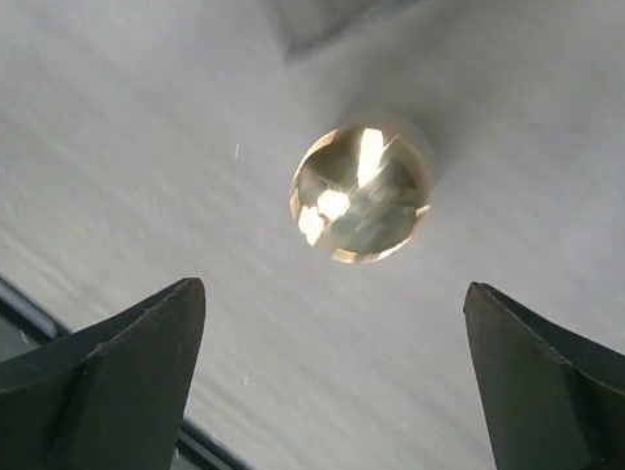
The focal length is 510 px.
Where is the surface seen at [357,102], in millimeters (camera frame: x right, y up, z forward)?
(21, 61, 235)

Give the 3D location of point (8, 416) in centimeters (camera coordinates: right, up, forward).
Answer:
(-3.7, -2.2, 6.4)

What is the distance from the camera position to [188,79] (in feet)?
0.83

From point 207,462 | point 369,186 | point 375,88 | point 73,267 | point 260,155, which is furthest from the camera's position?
point 207,462

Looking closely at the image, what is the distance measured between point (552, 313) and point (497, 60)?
12.7 centimetres

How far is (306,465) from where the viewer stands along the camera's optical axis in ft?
1.09

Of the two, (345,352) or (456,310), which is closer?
(456,310)

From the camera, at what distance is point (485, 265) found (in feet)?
0.82

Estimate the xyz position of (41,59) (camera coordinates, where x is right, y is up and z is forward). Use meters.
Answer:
(-0.139, 0.090, 0.268)

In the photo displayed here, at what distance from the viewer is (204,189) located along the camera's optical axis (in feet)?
0.90

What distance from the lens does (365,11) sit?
0.720ft

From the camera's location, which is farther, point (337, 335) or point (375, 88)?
point (337, 335)

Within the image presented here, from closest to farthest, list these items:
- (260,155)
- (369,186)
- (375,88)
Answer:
(369,186), (375,88), (260,155)

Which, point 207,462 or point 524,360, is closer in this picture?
point 524,360

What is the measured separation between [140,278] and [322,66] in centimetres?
16.4

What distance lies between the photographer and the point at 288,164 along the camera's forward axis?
0.838 ft

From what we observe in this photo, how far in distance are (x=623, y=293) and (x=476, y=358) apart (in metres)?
0.15

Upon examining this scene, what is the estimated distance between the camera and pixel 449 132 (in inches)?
9.05

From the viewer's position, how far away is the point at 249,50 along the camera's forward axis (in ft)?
0.79

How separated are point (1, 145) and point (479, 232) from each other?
0.867 feet

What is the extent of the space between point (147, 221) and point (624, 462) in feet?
0.87

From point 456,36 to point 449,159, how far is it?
0.05 metres

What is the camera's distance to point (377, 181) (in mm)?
198
